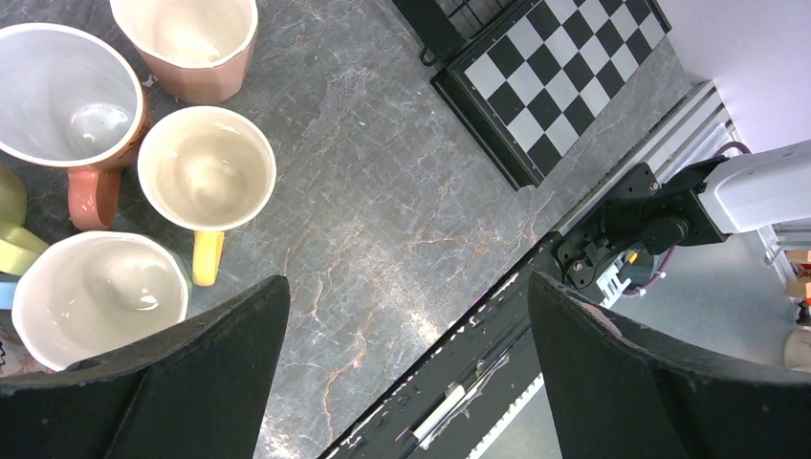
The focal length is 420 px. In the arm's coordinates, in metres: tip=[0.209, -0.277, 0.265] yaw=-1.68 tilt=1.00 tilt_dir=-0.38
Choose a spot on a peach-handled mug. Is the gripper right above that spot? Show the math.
Peach-handled mug: at (75, 115)
Going straight down, the gripper lands at: (305, 268)
Offset right in the image: about -0.175 m
Offset up in the image: about 0.119 m
Image right, in the arm's axes = (cos(yaw), sin(yaw)) = (cos(-1.68), sin(-1.68)) = (-0.109, -0.994)
Image up, in the arm's axes = (-sin(yaw), cos(yaw)) = (0.994, -0.109)
Move = offset right * image right + offset up * image up = -0.175 * (-0.109, -0.994) + 0.119 * (0.994, -0.109) = (0.137, 0.161) m
Goal = tip + move = (0.209, -0.277) + (0.137, 0.161) = (0.346, -0.116) m
Distance to move = sqrt(0.137^2 + 0.161^2) = 0.211 m
Lined up (within 0.02 m)? 0.211 >= 0.02, so no
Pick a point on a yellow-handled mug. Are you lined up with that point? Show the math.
Yellow-handled mug: at (207, 162)
Going straight down, the gripper lands at: (305, 268)
Offset right in the image: about -0.084 m
Offset up in the image: about 0.090 m
Image right, in the arm's axes = (cos(yaw), sin(yaw)) = (cos(-1.68), sin(-1.68)) = (-0.109, -0.994)
Image up, in the arm's axes = (-sin(yaw), cos(yaw)) = (0.994, -0.109)
Move = offset right * image right + offset up * image up = -0.084 * (-0.109, -0.994) + 0.090 * (0.994, -0.109) = (0.099, 0.074) m
Goal = tip + move = (0.209, -0.277) + (0.099, 0.074) = (0.308, -0.203) m
Distance to move = sqrt(0.099^2 + 0.074^2) = 0.124 m
Lined up (within 0.02 m)? 0.124 >= 0.02, so no
